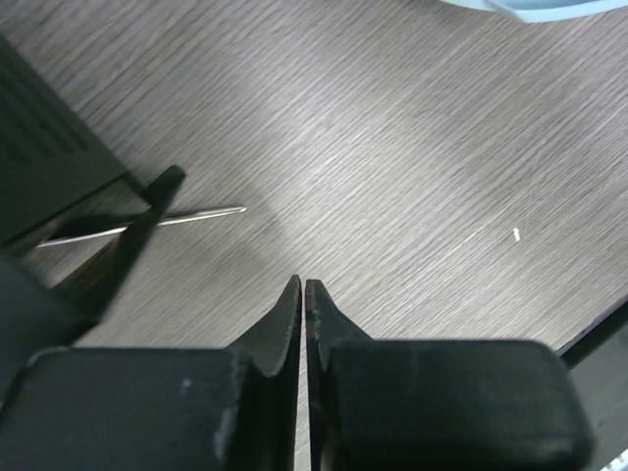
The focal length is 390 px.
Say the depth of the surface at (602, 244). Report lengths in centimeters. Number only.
23.6
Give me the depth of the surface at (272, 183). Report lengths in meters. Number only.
0.178
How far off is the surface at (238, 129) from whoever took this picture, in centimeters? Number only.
16.8
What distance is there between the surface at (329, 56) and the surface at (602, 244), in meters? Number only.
0.203
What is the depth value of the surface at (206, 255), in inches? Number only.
7.1
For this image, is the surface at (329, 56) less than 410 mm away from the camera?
Yep
